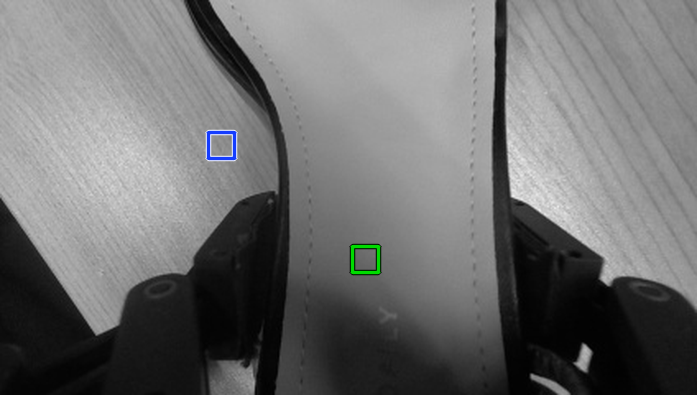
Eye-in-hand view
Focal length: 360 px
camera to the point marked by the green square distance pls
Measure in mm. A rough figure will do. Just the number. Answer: 71
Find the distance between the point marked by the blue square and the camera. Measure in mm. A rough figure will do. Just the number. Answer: 108
